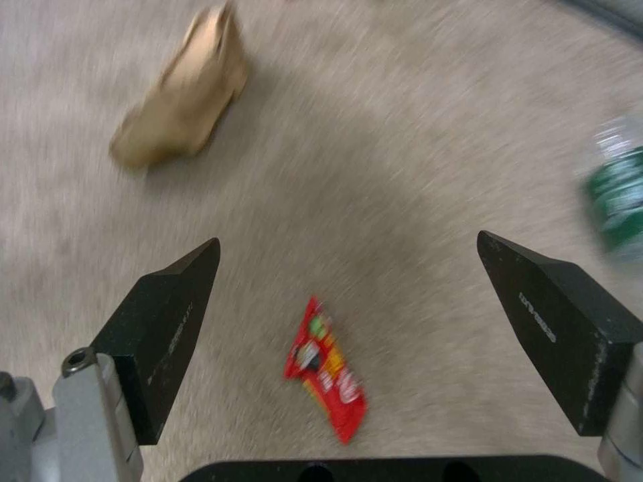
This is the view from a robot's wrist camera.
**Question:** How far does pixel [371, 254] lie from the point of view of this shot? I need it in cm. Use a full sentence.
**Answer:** The camera is separated from pixel [371, 254] by 28 centimetres.

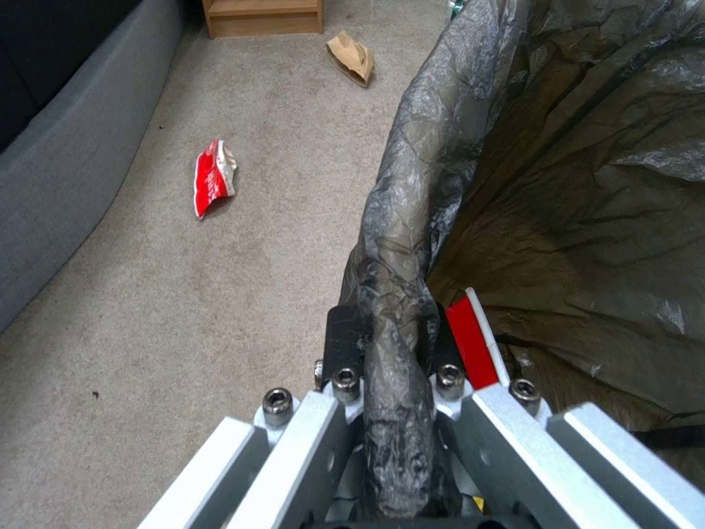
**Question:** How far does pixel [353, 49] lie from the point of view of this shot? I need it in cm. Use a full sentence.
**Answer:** The camera is separated from pixel [353, 49] by 106 centimetres.

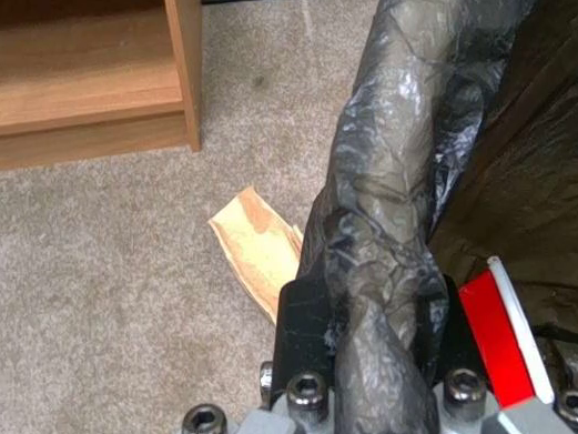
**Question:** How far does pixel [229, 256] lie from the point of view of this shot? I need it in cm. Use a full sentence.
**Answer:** The camera is separated from pixel [229, 256] by 63 centimetres.

